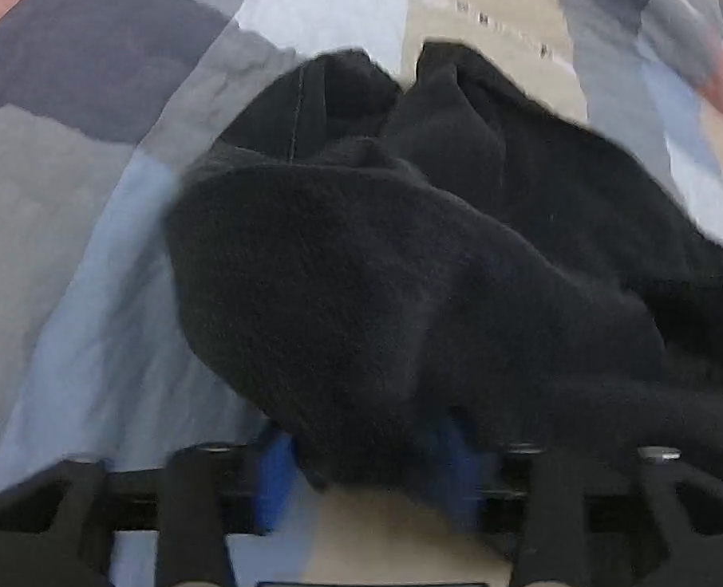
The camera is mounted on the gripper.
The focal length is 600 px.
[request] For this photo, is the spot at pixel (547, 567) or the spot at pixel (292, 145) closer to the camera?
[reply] the spot at pixel (547, 567)
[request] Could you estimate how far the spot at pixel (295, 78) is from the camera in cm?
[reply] approx. 41.6 centimetres
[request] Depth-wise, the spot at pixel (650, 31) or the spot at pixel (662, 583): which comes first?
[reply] the spot at pixel (662, 583)
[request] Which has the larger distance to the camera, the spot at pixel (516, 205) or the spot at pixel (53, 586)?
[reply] the spot at pixel (516, 205)
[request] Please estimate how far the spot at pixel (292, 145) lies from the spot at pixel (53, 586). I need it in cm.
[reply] approx. 35.7 centimetres
